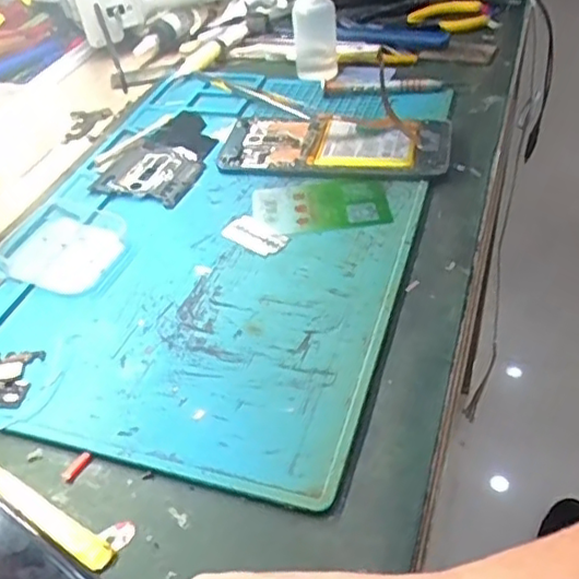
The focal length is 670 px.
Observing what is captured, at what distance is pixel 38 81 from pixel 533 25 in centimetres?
55.3

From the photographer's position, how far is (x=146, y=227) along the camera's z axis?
1.390 feet

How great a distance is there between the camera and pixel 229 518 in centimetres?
27.6

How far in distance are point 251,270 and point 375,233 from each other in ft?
0.256

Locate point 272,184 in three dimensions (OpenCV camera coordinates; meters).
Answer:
(-0.011, -0.071, 0.449)

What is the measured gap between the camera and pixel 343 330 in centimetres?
34.2

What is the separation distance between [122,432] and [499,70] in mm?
445

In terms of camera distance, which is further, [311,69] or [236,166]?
[311,69]

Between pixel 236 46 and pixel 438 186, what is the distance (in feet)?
0.954

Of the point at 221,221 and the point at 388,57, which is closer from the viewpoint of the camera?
the point at 221,221

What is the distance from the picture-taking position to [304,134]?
48.8 centimetres

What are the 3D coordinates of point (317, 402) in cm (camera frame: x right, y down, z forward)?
(1.3, 5.2, 31.0)

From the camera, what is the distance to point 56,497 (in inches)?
11.37

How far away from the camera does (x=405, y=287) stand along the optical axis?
37.2cm

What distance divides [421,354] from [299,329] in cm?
6.3

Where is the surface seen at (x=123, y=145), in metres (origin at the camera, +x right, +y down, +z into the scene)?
(-0.127, -0.110, 0.506)

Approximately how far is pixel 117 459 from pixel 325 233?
0.601ft

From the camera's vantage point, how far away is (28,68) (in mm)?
631

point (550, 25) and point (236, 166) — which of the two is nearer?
point (236, 166)

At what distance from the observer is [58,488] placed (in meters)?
0.292

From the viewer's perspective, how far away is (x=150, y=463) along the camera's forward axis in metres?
0.294

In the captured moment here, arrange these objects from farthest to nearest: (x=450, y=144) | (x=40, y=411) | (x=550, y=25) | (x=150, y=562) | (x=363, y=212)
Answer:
(x=550, y=25)
(x=450, y=144)
(x=363, y=212)
(x=40, y=411)
(x=150, y=562)

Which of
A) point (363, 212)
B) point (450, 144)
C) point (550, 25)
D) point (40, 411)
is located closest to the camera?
point (40, 411)
